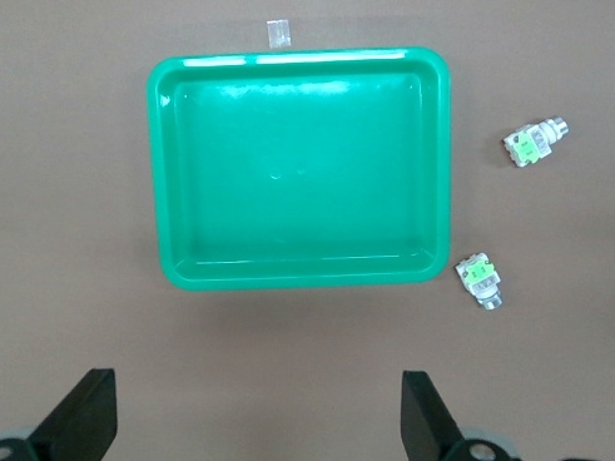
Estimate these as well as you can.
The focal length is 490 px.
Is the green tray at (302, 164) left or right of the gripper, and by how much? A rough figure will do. 2 centimetres right.
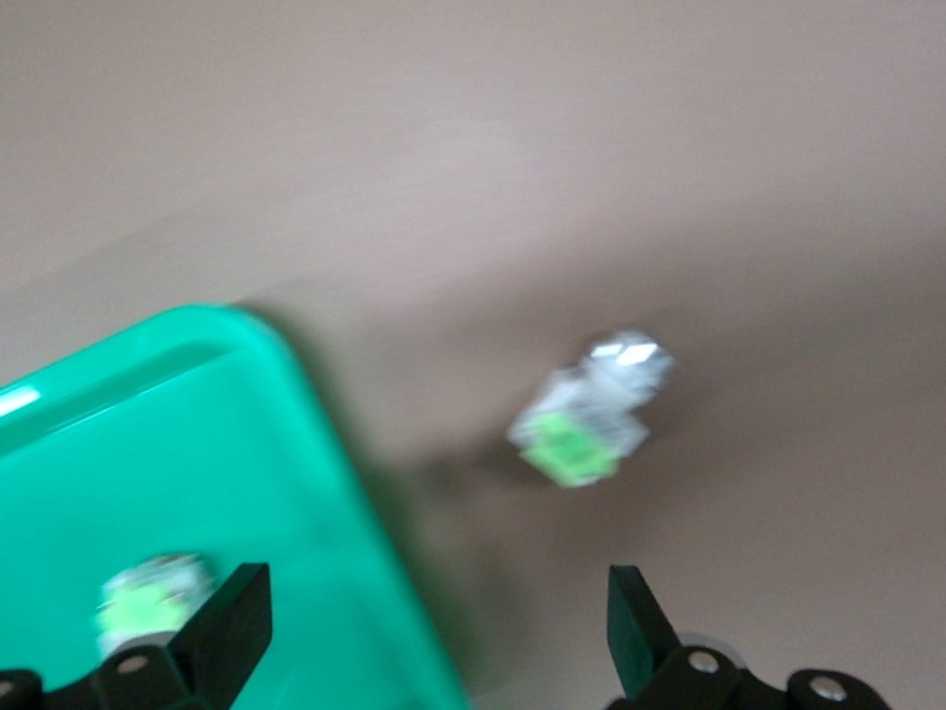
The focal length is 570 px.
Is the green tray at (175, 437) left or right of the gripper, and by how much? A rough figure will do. 13 centimetres left.
